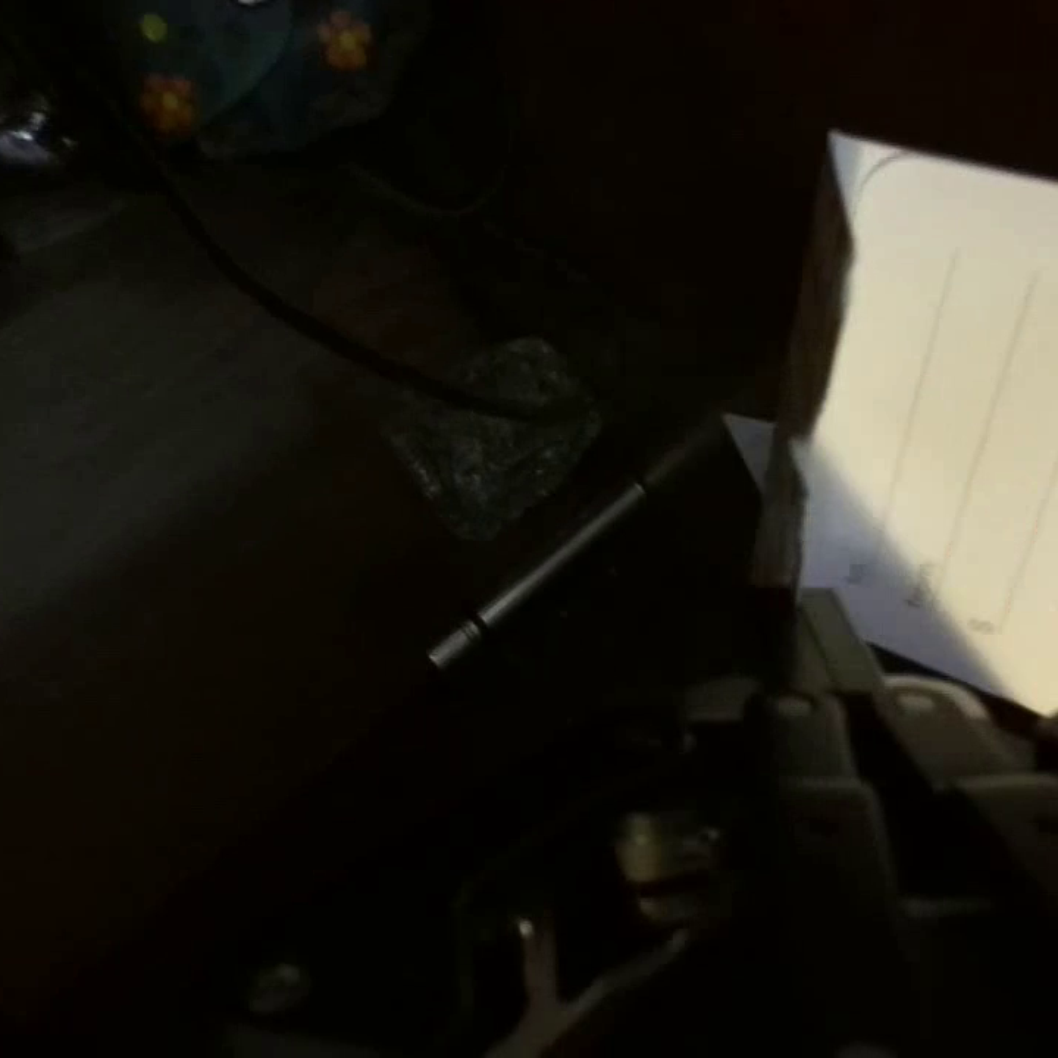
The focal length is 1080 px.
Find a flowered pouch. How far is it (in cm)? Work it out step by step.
Location: (274, 71)
Edge pixels: (138, 78), (397, 78)
Apparent size = 397 - 138 = 259 px
True size: about 7.1 cm
Depth = focal length * true size / apparent size = 1080 * 7.1 / 259 = 29.6 cm
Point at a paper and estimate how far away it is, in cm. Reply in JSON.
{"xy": [960, 472], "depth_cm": 16.2}
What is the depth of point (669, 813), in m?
0.12
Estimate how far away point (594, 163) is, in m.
0.31
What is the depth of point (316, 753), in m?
0.48
